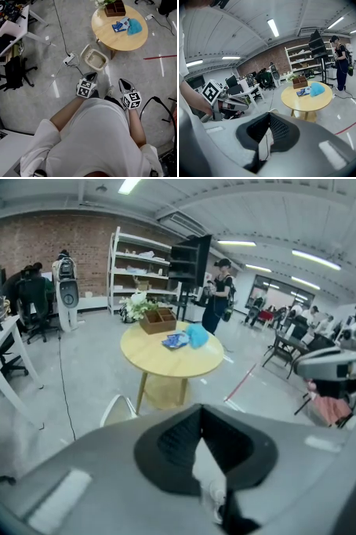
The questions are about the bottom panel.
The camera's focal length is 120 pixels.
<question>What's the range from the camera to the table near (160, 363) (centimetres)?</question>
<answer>51.4 cm</answer>
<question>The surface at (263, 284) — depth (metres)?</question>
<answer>4.140 m</answer>
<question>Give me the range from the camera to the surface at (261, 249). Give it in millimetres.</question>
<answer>2450 mm</answer>
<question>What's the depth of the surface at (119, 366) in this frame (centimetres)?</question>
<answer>143.5 cm</answer>
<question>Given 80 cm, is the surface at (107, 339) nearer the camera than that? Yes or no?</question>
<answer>no</answer>
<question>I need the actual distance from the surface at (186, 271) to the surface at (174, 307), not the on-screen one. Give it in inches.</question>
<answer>78.2 in</answer>
